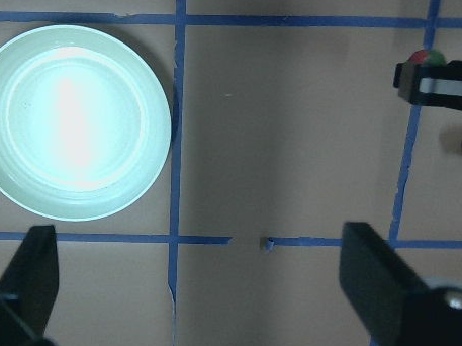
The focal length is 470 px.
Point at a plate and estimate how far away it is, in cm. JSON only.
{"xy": [69, 118], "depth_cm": 47.4}
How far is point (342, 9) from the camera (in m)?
0.447
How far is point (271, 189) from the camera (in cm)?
50.0
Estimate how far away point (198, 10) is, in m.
0.449
